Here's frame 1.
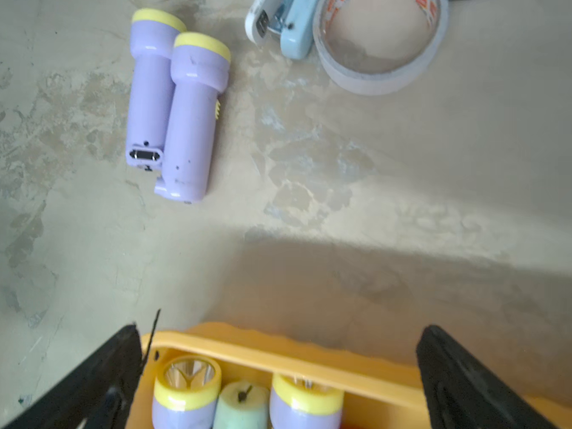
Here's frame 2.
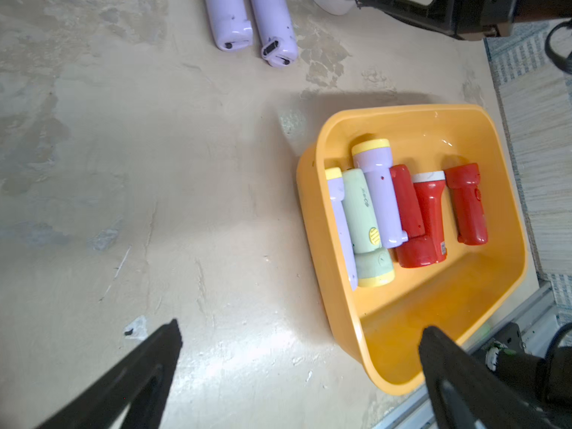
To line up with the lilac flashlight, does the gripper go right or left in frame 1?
left
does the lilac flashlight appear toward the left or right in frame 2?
right
